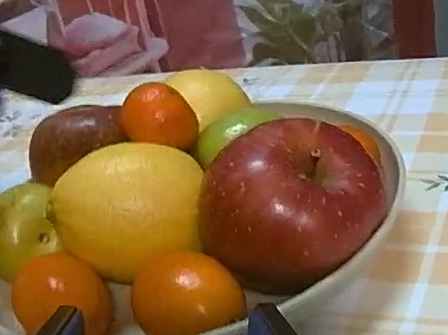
The span of the red apple at 291,201 from edge to edge is 6.4 cm.
The vector from the lemon at 126,205 to the tangerine at 185,294 has a length of 4.7 cm.
The range from the camera to the tangerine at 185,294 is 19.8 cm.
The distance between the lens and the red apple at 291,201 is 19.4 cm.
